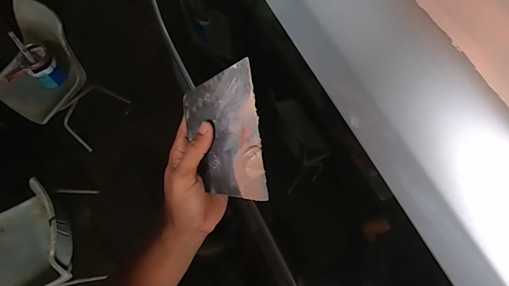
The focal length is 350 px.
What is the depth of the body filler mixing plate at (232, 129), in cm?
37.8
